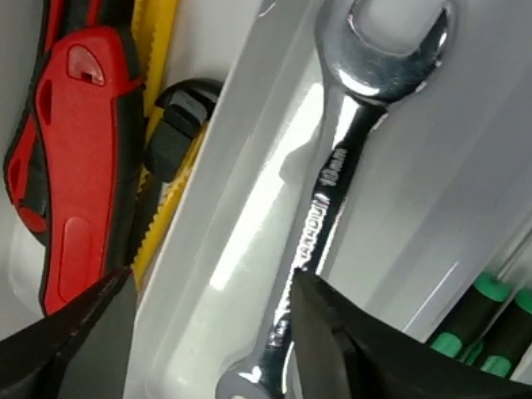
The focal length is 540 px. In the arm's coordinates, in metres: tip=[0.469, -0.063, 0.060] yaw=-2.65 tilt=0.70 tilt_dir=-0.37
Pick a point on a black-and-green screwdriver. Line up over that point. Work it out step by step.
Black-and-green screwdriver: at (460, 330)
Going straight down, the gripper lands at: (281, 223)
Error right in the picture ≈ 0.063 m
Error up in the picture ≈ -0.020 m
Picture right, in the arm's axes = (cos(yaw), sin(yaw)) = (cos(-2.65), sin(-2.65)) = (-0.882, -0.472)
Picture up, in the arm's axes = (-sin(yaw), cos(yaw)) = (0.472, -0.882)
Move = error right × picture right + error up × picture up = 0.063 × (-0.882, -0.472) + (-0.020) × (0.472, -0.882) = (-0.065, -0.012) m
New position = tip + move = (0.469, -0.063) + (-0.065, -0.012) = (0.404, -0.075) m
Distance to move = √((-0.065)² + (-0.012)²) = 0.066 m
Lined up before moving (within 0.02 m)? 0.066 ≥ 0.02, so no
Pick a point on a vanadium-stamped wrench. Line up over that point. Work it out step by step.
Vanadium-stamped wrench: at (367, 77)
Going straight down, the gripper lands at: (281, 223)
Error right in the picture ≈ 0.026 m
Error up in the picture ≈ 0.052 m
Picture right, in the arm's axes = (cos(yaw), sin(yaw)) = (cos(-2.65), sin(-2.65)) = (-0.882, -0.472)
Picture up, in the arm's axes = (-sin(yaw), cos(yaw)) = (0.472, -0.882)
Move = error right × picture right + error up × picture up = 0.026 × (-0.882, -0.472) + 0.052 × (0.472, -0.882) = (0.002, -0.058) m
New position = tip + move = (0.469, -0.063) + (0.002, -0.058) = (0.471, -0.121) m
Distance to move = √(0.002² + (-0.058)²) = 0.058 m
Lined up before moving (within 0.02 m)? 0.058 ≥ 0.02, so no
